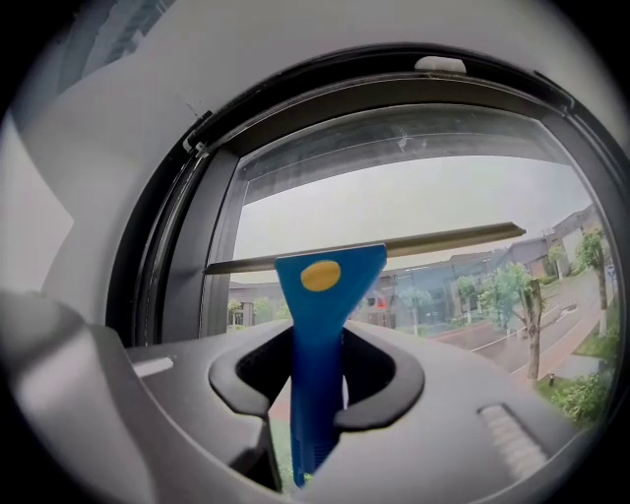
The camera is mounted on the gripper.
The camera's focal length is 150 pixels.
### Please tell me the depth of the spot at pixel column 238, row 159 as seen from the camera. Give it in inches.
10.5 in

### Please tell me the depth of the spot at pixel column 190, row 158 as seen from the camera. Give it in inches.
6.8 in

### Please tell me the depth of the spot at pixel column 186, row 284 as seen from the camera. Give it in inches.
5.9 in

